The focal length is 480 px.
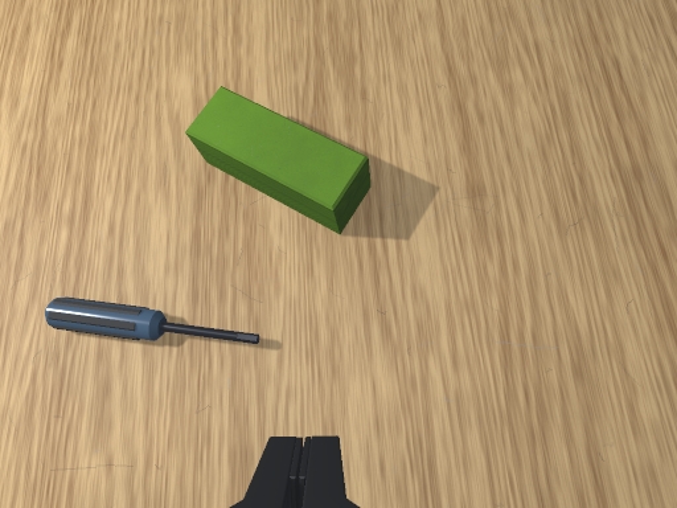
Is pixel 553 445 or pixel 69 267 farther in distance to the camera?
pixel 69 267

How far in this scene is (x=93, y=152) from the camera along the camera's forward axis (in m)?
0.282

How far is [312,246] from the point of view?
0.812 feet

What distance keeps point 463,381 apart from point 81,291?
0.201 m

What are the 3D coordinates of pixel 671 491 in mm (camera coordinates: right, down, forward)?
(137, 97, 195)

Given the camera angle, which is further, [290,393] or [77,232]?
[77,232]

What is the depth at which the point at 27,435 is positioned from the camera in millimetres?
232

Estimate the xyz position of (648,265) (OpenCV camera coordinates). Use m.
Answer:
(0.147, 0.005, 0.226)

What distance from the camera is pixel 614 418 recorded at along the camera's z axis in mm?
206

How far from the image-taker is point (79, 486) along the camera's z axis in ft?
0.726

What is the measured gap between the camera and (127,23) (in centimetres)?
31.3

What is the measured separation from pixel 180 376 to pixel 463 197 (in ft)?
0.553

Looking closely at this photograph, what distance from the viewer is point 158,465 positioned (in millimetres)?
221

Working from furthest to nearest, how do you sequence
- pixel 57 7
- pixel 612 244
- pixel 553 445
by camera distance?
pixel 57 7
pixel 612 244
pixel 553 445

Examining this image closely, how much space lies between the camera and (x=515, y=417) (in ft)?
0.691

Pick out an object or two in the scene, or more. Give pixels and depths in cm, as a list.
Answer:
- screwdriver (126,322): 22.8 cm
- block (282,159): 22.8 cm

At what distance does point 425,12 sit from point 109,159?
0.684 ft

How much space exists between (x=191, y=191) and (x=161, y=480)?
0.483 ft
